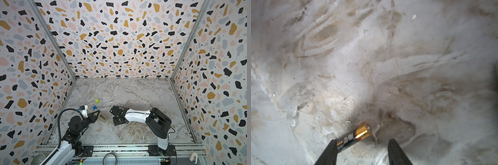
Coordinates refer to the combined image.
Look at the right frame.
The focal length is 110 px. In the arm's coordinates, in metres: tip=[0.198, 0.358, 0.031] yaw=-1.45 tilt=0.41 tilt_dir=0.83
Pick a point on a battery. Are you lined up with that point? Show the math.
Battery: at (354, 137)
Going straight down, the gripper lands at: (363, 140)
Gap right in the picture ≈ -0.009 m
Gap up in the picture ≈ 0.001 m
Picture right, in the arm's axes = (cos(yaw), sin(yaw)) = (cos(-1.45), sin(-1.45)) = (0.121, -0.993)
Picture up, in the arm's axes = (-sin(yaw), cos(yaw)) = (0.993, 0.121)
Move = gap right · picture right + gap up · picture up = -0.009 · (0.121, -0.993) + 0.001 · (0.993, 0.121) = (0.000, 0.009) m
Target = tip + move = (0.198, 0.358) + (0.000, 0.009) = (0.198, 0.367) m
Distance to move = √(0.000² + 0.009²) = 0.009 m
Lined up (within 0.02 m)? 0.009 < 0.02, so yes
